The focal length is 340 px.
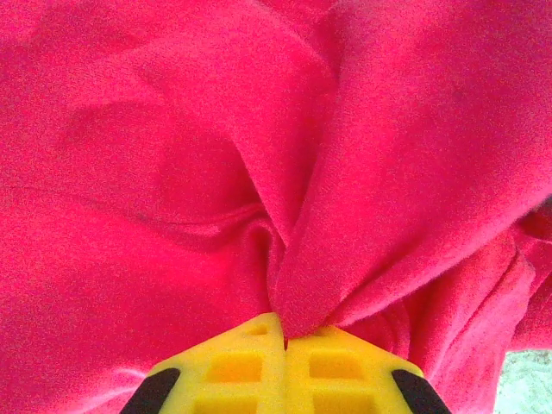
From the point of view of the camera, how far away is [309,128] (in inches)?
5.05

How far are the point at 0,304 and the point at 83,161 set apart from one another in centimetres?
6.3

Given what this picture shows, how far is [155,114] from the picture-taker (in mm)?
133

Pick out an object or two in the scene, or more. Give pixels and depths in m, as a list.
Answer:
- t-shirt [129, 172]: 0.134 m

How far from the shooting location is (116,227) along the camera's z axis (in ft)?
0.453

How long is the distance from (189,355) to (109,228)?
8.9 cm

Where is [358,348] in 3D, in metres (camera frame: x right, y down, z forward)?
(0.016, 0.030, 0.071)

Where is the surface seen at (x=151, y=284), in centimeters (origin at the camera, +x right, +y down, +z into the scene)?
(-5.3, 3.2, 13.9)

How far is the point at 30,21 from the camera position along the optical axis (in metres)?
0.120

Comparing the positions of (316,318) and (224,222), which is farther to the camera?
(224,222)

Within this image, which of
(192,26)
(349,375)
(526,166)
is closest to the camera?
(349,375)

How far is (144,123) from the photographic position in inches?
5.24

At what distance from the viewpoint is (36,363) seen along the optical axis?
0.128 meters

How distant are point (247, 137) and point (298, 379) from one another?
8.7 centimetres

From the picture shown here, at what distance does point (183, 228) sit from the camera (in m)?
0.138

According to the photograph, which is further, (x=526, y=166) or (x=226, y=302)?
(x=226, y=302)

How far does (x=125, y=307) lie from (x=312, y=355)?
97mm

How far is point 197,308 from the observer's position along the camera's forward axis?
0.139 metres
